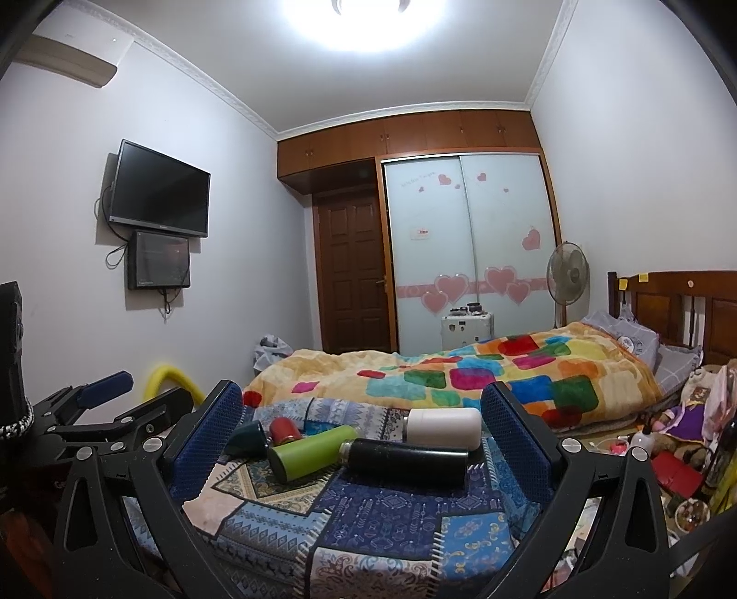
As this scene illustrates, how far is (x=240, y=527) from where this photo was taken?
10.86 inches

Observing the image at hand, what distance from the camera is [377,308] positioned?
10.144 ft

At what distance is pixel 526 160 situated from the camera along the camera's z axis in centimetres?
200.1

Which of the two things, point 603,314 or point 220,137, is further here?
point 220,137

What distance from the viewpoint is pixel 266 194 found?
240.9 centimetres

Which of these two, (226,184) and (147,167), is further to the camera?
(226,184)

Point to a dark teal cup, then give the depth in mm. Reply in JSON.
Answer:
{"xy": [249, 438], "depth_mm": 479}

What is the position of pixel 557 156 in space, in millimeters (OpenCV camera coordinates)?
(1625, -1227, 1685)

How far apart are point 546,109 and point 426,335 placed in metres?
2.288

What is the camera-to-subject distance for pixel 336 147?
95.65 inches

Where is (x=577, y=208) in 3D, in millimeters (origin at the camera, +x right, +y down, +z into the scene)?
(1633, -728, 1583)

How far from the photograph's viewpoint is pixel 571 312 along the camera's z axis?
6.073 ft

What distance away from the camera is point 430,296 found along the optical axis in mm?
2355

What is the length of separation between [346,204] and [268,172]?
1.011 meters

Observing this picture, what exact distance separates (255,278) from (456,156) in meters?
2.043

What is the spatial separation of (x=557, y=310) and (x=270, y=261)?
2521mm

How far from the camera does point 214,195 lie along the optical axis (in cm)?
172.7

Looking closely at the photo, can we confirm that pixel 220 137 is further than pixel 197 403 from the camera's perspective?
Yes
